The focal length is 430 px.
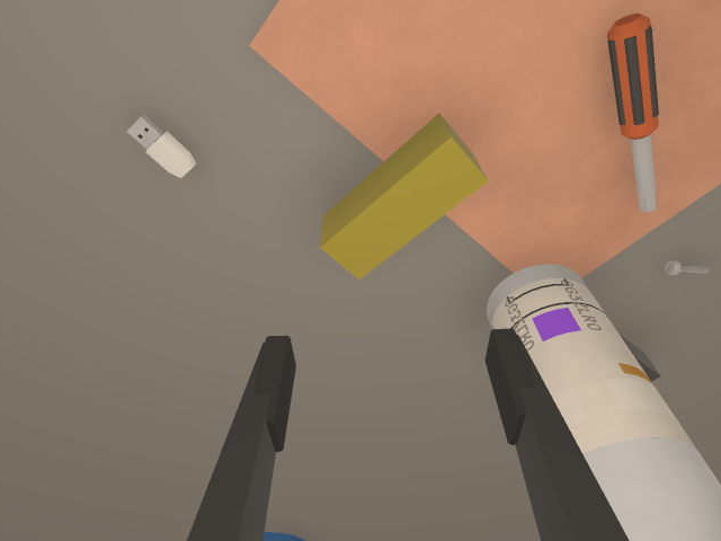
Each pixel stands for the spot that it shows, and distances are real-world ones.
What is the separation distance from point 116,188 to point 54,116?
43 mm

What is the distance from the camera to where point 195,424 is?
381mm

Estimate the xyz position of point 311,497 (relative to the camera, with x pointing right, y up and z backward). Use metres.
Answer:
(-0.051, -0.241, -0.462)

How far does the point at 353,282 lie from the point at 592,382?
0.149m

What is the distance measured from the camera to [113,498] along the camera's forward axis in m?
0.456

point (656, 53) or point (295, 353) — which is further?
point (295, 353)

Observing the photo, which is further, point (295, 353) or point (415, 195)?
point (295, 353)

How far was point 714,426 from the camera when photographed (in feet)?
1.295

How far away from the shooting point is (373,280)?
287mm

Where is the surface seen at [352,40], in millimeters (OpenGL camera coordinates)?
(-4, 106, -200)

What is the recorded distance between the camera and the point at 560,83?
212 millimetres

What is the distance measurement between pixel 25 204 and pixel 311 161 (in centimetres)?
16.6

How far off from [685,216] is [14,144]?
38.1 centimetres

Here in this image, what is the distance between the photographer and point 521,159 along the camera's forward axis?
9.26 inches

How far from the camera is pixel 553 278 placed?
0.871ft

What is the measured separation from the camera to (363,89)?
0.213 meters
